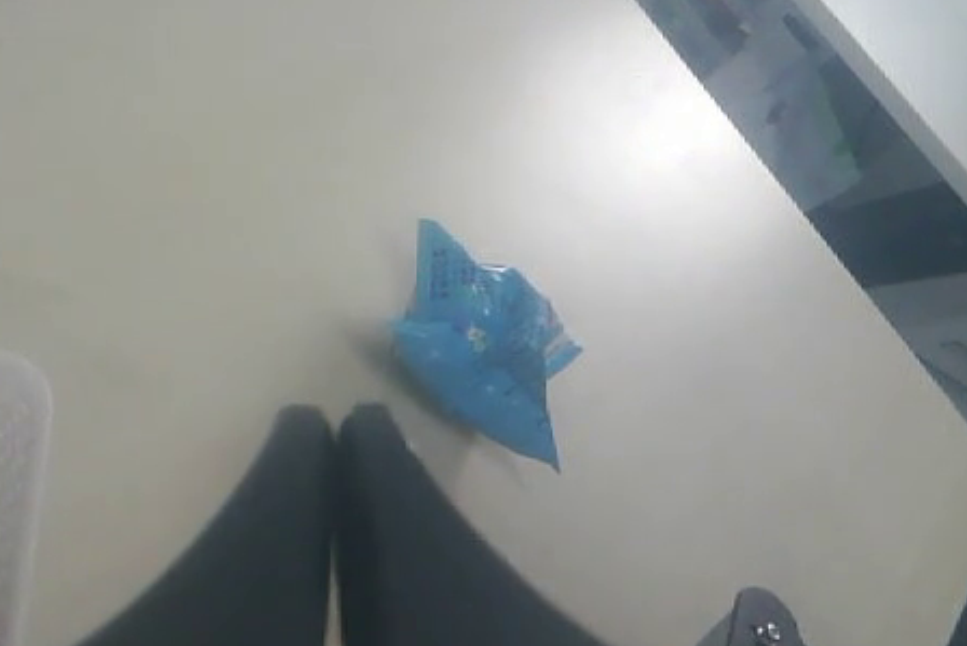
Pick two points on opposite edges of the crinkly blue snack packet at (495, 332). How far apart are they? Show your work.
Physical span ~ 8.7 cm
Endpoints: (448, 413), (526, 279)
Apparent span = sqrt((526 - 448)**2 + (413 - 279)**2) = 155 px
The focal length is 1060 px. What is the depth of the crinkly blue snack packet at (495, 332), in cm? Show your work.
Distance from the camera = focal length * physical span / apparent span = 1060 * 8.7 / 155 = 59.5 cm
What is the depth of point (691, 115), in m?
0.923
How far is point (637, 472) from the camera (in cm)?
65.0
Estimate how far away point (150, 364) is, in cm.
51.0
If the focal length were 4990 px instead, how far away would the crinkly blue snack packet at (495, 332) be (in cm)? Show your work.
Distance from the camera = focal length * physical span / apparent span = 4990 * 8.7 / 155 = 280.1 cm
